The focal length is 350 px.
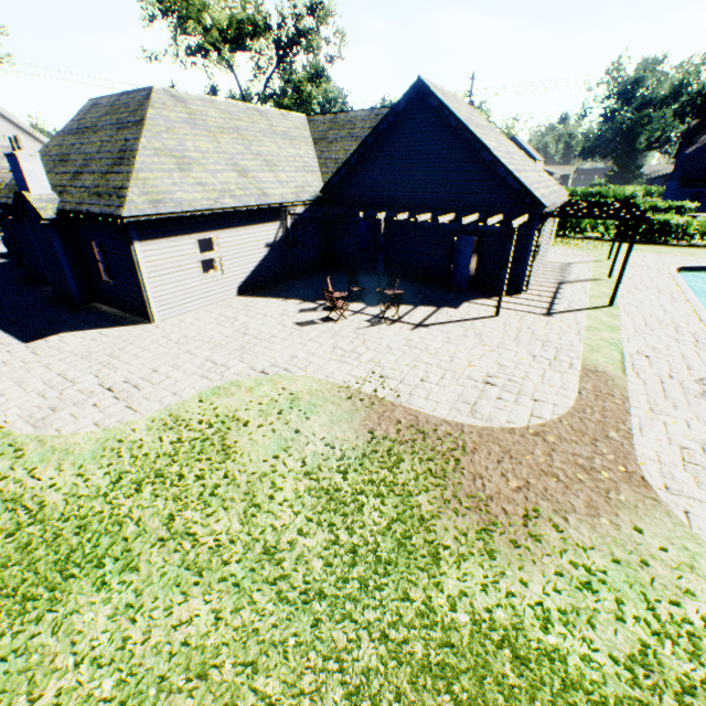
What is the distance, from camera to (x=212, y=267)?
13.9 metres

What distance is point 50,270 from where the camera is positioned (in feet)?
45.3

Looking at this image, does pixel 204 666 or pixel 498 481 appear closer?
pixel 204 666

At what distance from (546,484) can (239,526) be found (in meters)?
4.85

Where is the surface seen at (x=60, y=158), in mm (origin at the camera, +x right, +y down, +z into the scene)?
(-12283, -8166, 14805)

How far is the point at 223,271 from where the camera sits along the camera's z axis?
45.6 ft

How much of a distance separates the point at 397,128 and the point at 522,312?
934 centimetres

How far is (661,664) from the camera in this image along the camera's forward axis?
3.61 metres

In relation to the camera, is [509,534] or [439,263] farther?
[439,263]

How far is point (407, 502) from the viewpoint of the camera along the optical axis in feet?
17.6

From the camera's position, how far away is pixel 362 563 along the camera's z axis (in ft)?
15.1

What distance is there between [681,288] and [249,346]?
60.2 feet

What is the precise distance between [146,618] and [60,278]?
14309mm

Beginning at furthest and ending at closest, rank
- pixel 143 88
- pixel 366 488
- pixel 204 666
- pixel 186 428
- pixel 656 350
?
1. pixel 143 88
2. pixel 656 350
3. pixel 186 428
4. pixel 366 488
5. pixel 204 666

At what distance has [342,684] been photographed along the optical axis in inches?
138

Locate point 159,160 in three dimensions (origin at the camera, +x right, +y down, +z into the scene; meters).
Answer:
(-6.81, -6.77, 12.41)

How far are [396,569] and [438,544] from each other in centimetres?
70

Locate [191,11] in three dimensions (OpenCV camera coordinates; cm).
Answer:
(-1361, -2874, 2972)

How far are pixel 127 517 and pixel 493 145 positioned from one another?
16801 millimetres

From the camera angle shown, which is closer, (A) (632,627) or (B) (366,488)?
(A) (632,627)

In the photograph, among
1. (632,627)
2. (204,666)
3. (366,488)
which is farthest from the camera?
(366,488)

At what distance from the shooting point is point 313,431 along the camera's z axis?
698 centimetres

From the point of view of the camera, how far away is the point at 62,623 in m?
3.97
